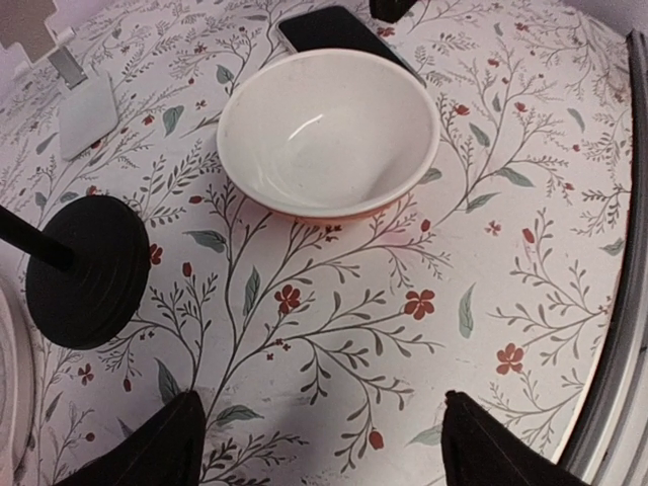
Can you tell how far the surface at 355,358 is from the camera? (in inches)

6.9

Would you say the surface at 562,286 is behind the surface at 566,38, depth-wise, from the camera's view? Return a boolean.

false

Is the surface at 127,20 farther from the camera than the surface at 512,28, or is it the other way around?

surface at 127,20

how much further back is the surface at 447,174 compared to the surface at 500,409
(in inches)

2.3

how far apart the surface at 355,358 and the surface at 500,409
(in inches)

3.4

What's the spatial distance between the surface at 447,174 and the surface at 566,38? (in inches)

10.9

